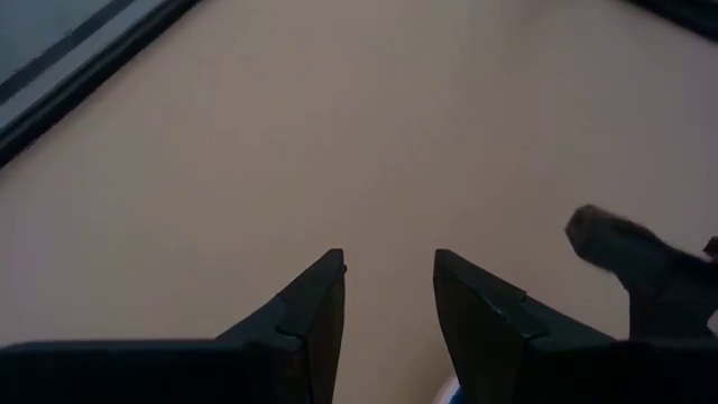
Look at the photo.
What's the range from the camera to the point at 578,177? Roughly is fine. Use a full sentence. The point at 578,177 is at a depth of 44 cm.
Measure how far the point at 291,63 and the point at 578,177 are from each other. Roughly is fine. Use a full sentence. The 3D distance between the point at 291,63 and the point at 578,177 comes to 38 cm.
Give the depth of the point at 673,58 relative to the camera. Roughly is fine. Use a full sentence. In camera coordinates, the point at 673,58 has a depth of 54 cm.
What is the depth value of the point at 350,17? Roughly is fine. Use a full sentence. From the lens, the point at 350,17 is about 49 cm away.
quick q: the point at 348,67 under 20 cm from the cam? no
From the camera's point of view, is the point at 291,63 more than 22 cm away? yes
